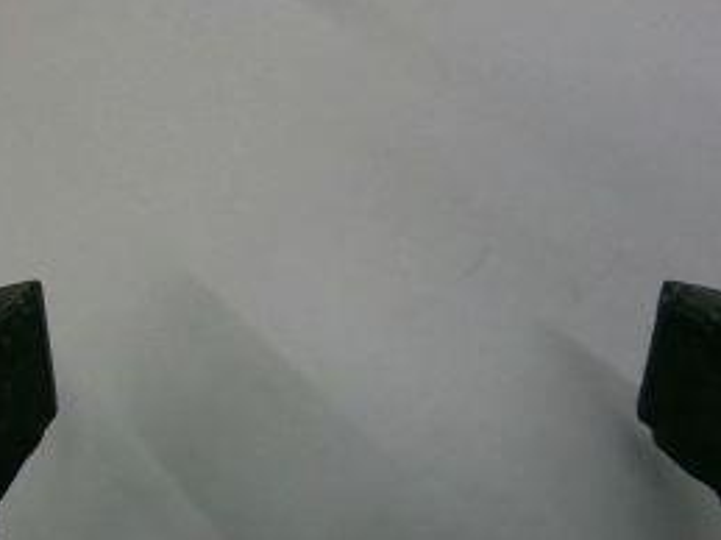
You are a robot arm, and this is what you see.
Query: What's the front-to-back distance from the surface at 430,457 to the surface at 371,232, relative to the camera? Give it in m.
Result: 0.020 m
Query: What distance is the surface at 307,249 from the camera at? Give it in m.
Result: 0.124 m
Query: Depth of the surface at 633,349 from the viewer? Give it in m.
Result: 0.116 m
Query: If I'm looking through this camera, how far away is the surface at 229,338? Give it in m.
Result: 0.115 m
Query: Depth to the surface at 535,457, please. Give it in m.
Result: 0.107 m
